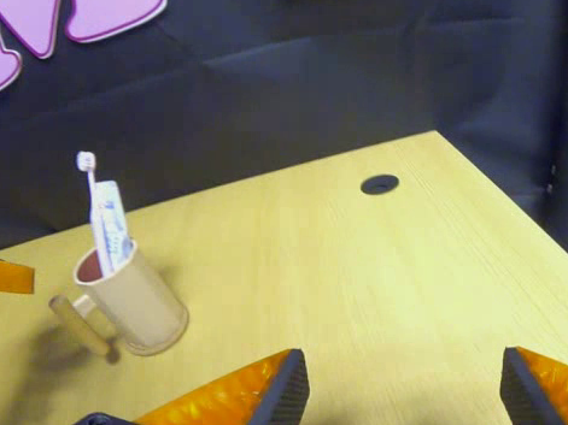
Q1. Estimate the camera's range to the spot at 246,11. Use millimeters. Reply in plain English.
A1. The photo places the spot at 246,11 at a depth of 469 mm.

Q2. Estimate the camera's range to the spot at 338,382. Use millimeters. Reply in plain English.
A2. The photo places the spot at 338,382 at a depth of 288 mm.

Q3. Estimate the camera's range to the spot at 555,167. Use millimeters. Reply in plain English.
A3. The photo places the spot at 555,167 at a depth of 545 mm.

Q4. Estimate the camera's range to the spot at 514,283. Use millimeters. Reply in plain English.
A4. The photo places the spot at 514,283 at a depth of 301 mm.

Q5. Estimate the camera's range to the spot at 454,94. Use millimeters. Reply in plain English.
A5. The photo places the spot at 454,94 at a depth of 577 mm.

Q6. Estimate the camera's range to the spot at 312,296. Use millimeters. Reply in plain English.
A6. The photo places the spot at 312,296 at a depth of 387 mm.

